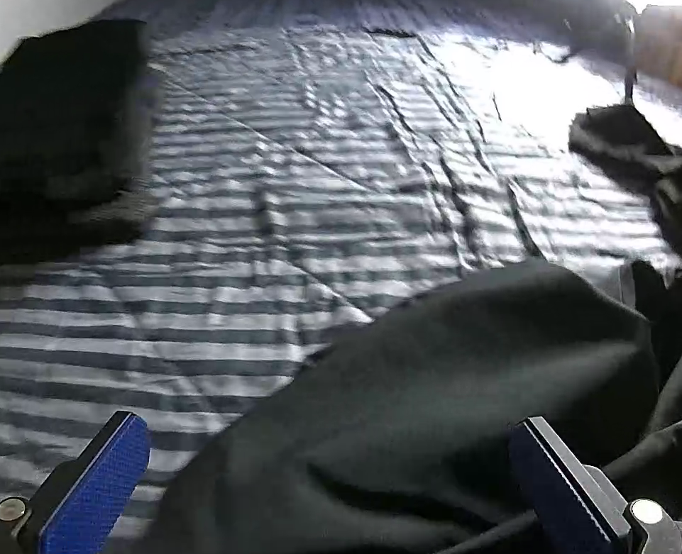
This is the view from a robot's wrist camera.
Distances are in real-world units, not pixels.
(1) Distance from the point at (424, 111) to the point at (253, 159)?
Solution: 21.8cm.
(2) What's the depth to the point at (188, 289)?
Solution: 29.8cm.
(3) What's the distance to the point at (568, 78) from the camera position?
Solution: 64.0cm.
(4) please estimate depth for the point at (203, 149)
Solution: 41.9cm.
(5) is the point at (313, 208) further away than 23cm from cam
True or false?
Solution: True.
